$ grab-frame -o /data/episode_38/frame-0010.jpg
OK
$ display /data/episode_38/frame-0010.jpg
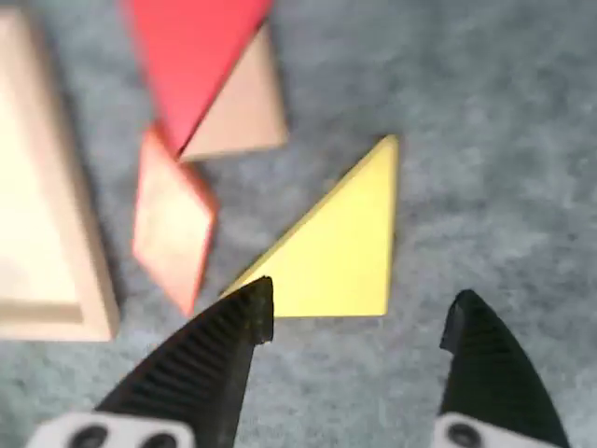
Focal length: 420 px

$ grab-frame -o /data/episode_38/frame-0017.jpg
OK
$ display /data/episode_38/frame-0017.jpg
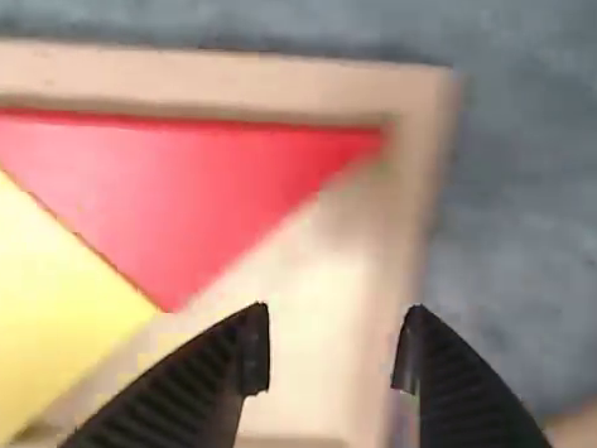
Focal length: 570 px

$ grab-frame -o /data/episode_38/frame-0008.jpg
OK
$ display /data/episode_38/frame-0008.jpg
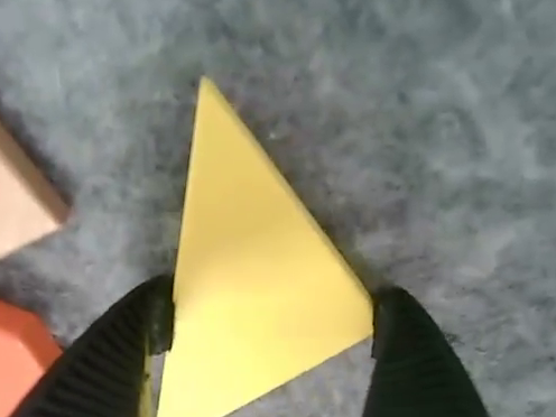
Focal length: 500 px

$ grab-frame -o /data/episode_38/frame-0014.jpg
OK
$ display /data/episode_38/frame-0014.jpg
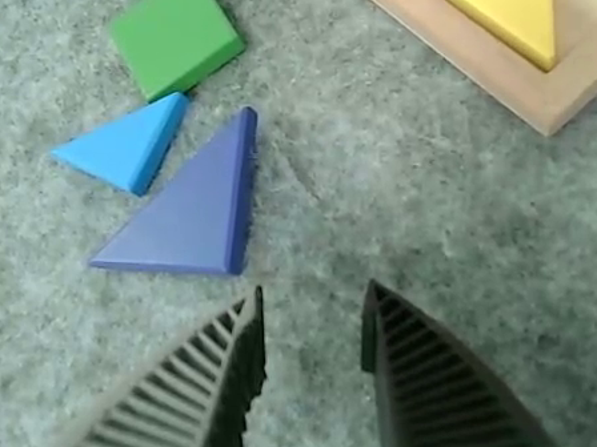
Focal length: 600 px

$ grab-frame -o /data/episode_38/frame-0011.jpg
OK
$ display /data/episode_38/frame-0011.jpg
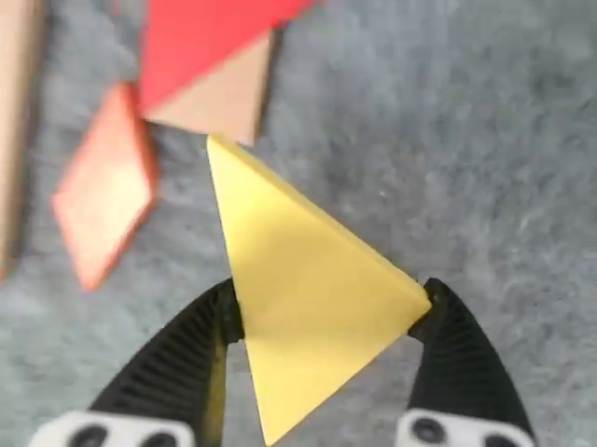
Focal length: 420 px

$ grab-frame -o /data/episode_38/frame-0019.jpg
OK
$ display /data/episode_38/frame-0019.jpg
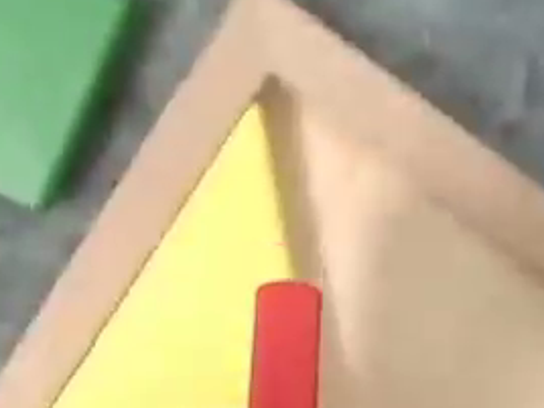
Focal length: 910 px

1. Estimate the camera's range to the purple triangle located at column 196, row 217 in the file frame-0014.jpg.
The camera is 16.2 cm from the purple triangle located at column 196, row 217 in the file frame-0014.jpg.
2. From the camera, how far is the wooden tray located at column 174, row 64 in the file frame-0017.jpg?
Its depth is about 12.3 cm.
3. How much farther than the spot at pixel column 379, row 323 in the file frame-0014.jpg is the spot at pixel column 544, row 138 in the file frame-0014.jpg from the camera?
Approximately 3.0 cm.
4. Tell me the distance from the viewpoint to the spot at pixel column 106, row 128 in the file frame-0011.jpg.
It's about 13.1 cm away.
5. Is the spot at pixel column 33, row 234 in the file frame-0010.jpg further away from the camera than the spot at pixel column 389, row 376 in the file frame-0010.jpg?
No.
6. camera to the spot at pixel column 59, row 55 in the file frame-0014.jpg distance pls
Maybe 20.7 cm.
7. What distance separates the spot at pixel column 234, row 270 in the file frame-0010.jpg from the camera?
Somewhere near 16.5 cm.
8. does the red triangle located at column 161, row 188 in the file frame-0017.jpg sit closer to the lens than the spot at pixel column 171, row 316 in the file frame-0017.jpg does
Yes.
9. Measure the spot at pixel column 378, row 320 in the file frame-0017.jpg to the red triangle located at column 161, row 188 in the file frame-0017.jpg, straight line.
Around 6.4 cm.
